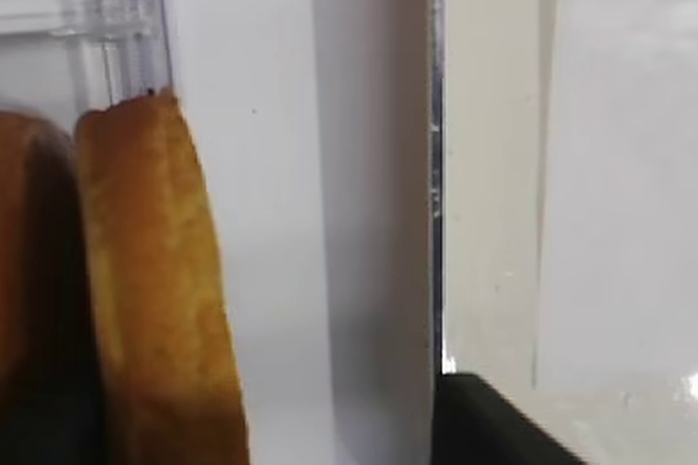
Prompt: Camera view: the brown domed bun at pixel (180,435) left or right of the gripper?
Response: Left.

